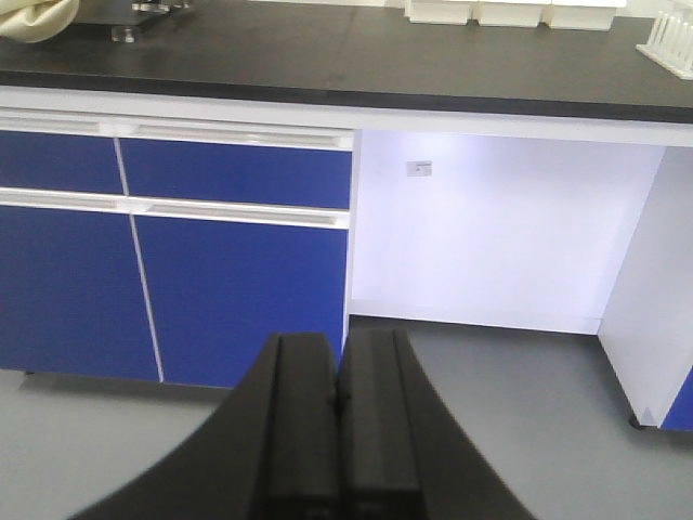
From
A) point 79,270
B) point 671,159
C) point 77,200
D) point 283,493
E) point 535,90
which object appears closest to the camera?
point 283,493

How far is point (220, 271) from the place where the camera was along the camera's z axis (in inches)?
39.70

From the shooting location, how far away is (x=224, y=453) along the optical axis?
0.073 meters

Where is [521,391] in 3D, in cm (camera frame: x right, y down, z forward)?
(43.4, 36.6, 126.5)

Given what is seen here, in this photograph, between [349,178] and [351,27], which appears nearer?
[349,178]

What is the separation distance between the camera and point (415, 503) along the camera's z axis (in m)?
0.069

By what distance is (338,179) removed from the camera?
886 millimetres

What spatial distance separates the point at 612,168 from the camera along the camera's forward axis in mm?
1178

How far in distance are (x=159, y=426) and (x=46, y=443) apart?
0.229 metres

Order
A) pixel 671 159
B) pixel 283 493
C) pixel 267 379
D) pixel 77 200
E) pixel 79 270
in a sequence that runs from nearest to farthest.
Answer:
pixel 283 493, pixel 267 379, pixel 77 200, pixel 79 270, pixel 671 159

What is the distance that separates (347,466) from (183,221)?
0.926 metres

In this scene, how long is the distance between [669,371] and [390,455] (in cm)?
118.8

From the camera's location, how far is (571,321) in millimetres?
1396

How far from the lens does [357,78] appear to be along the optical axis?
2.775 ft

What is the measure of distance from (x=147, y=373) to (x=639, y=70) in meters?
1.125

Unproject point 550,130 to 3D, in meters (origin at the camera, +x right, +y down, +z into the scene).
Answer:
(0.314, -0.154, 0.790)

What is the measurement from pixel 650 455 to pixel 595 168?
2.017 ft

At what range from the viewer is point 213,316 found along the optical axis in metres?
1.066

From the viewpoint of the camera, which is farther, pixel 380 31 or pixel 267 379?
pixel 380 31

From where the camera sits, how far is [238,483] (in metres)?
0.067

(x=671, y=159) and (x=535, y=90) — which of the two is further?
(x=671, y=159)

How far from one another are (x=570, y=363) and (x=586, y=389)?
0.083 metres

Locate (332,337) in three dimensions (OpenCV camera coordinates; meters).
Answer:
(-0.006, 0.203, 1.067)
